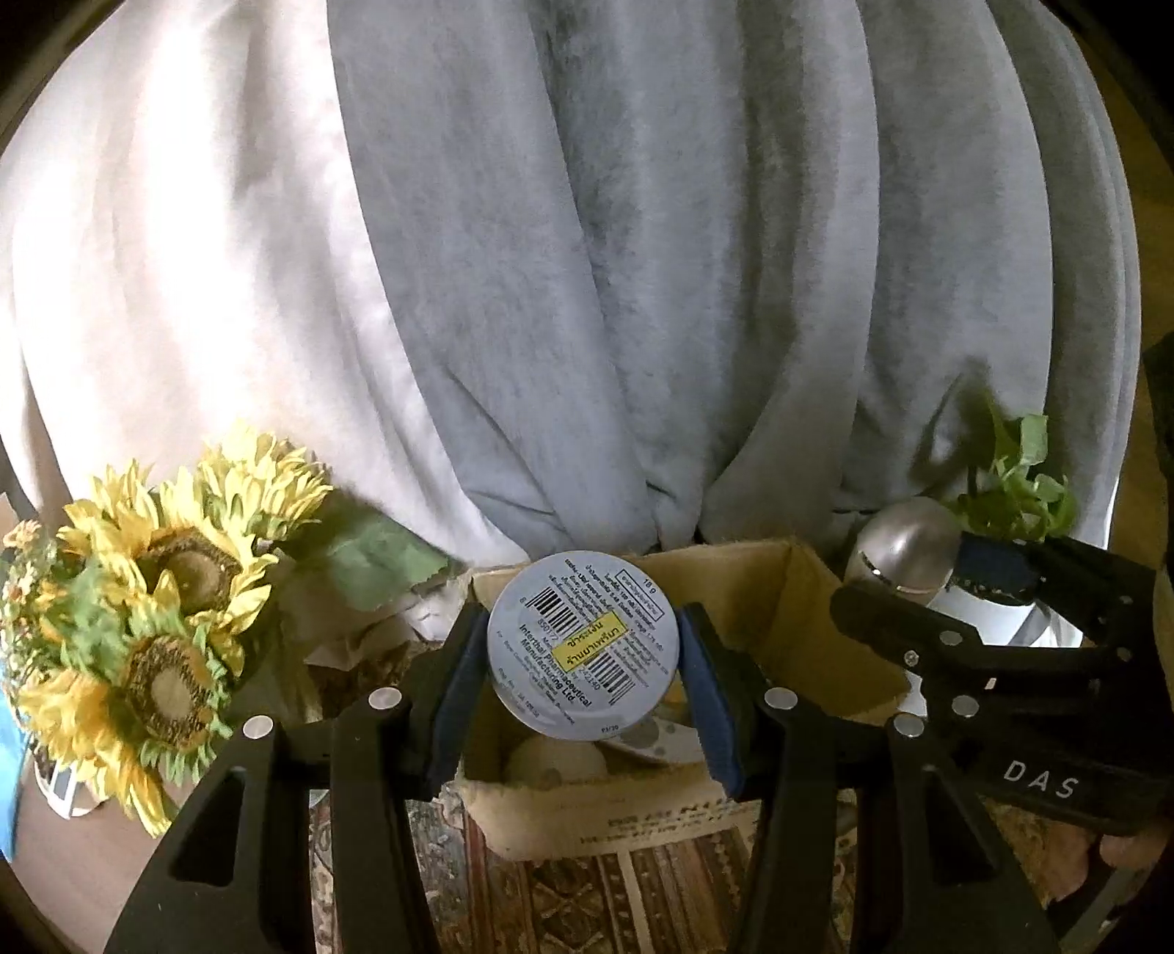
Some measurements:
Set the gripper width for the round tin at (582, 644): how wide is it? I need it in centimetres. Around 4.6cm across.
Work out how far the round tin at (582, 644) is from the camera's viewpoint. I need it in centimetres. Depth: 10.5cm.
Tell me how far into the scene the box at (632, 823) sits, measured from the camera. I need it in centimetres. Depth: 18.8cm.
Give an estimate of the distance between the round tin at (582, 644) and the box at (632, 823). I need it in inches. Approximately 6.3in.
